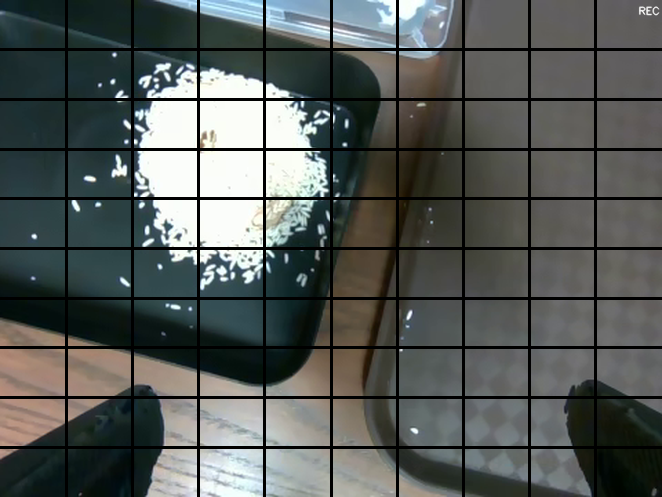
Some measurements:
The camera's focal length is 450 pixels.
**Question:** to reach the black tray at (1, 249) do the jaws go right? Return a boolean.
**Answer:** false

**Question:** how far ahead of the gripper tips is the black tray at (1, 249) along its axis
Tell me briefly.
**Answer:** Roughly 15.4 cm.

